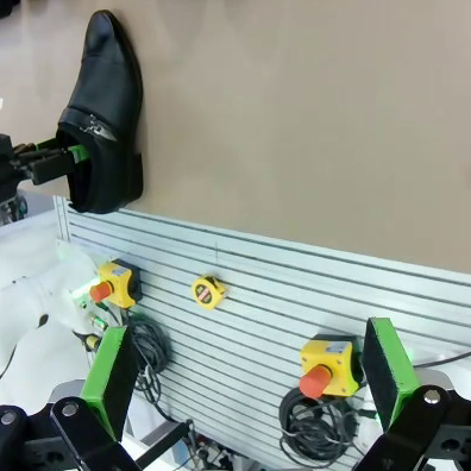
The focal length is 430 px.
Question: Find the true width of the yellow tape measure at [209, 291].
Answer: 2.3 inches.

